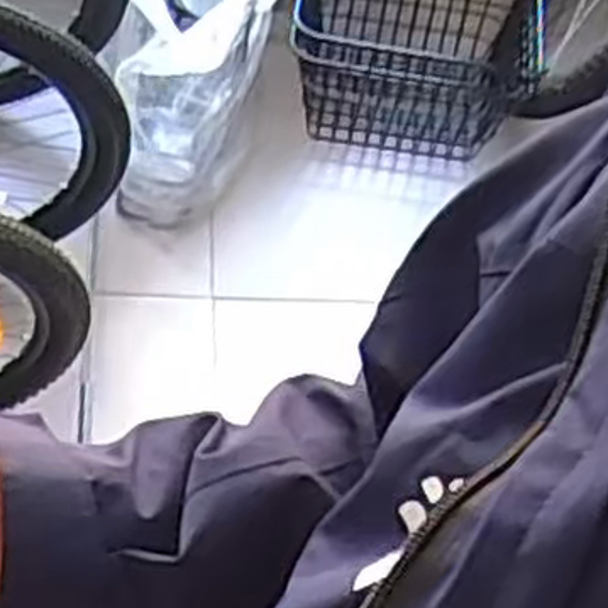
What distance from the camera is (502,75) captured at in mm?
1717

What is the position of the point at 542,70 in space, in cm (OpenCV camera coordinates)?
(34.0, -33.7, 173.3)

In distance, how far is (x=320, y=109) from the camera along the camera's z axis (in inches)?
72.91

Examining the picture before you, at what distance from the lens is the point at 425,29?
1.89 meters

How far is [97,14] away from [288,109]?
0.36 metres

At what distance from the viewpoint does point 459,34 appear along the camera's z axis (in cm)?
190.6

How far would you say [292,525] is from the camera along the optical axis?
20.34 inches

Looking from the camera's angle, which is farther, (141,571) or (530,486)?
(141,571)

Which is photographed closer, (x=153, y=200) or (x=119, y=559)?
(x=119, y=559)

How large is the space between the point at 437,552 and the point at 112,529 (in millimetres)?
228

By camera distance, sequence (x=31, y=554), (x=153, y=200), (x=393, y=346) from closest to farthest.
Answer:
1. (x=393, y=346)
2. (x=31, y=554)
3. (x=153, y=200)

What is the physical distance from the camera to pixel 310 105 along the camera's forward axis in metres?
1.85

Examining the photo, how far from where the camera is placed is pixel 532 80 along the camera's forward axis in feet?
5.71

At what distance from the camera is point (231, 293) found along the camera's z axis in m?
1.78

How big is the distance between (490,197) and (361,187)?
1.46m

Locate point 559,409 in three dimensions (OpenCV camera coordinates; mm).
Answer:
(62, 25, 307)

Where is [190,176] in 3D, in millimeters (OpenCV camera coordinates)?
(-171, -192, 1773)

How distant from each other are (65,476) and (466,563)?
9.74 inches

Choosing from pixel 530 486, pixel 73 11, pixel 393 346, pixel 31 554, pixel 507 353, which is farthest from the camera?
pixel 73 11

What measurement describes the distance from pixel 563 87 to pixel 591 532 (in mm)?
1522

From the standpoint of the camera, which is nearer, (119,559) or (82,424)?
(119,559)

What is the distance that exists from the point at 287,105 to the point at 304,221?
0.603 ft

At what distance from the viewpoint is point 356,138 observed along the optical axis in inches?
74.06
